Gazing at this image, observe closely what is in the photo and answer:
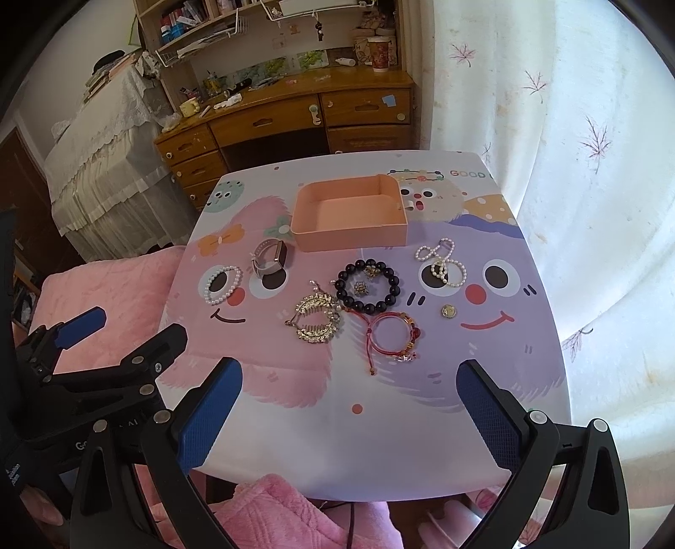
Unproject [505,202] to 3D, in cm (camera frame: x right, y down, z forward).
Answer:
(31.6, -17.8, 43.3)

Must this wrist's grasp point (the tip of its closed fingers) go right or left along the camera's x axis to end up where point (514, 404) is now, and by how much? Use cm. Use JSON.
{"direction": "right", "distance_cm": 5.8}

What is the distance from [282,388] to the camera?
12.37 inches

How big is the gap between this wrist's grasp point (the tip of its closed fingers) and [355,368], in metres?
0.199

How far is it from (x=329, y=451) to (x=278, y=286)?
250mm

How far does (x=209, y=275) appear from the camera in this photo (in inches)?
16.70

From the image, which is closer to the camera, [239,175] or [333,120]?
[239,175]

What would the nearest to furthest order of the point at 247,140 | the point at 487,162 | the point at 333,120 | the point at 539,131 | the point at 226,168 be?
the point at 539,131 < the point at 487,162 < the point at 333,120 < the point at 247,140 < the point at 226,168

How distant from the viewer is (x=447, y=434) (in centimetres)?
26.1

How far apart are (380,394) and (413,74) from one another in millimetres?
1056

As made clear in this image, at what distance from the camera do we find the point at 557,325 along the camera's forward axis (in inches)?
11.79

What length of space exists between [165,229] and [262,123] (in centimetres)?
83.9

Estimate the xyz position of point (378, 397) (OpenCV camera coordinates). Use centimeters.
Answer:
(3.6, 13.0, 29.6)

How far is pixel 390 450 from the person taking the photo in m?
0.262

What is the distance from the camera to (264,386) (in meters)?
0.318

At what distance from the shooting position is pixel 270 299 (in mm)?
383

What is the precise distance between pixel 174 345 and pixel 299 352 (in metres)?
0.223

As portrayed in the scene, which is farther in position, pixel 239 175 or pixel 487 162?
pixel 239 175

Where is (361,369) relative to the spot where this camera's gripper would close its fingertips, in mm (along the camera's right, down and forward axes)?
(15, 63, 187)

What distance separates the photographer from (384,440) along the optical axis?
0.881ft

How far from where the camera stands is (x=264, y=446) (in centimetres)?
27.7

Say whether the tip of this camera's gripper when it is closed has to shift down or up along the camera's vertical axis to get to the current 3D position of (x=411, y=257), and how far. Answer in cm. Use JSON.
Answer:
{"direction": "up", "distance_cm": 8.8}

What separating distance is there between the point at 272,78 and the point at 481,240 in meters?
1.256

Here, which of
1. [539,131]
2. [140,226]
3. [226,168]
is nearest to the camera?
[539,131]

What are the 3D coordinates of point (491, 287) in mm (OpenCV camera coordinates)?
(214, -5, 348)

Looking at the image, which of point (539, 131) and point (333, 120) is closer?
point (539, 131)

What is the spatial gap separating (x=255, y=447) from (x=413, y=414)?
20.7 centimetres
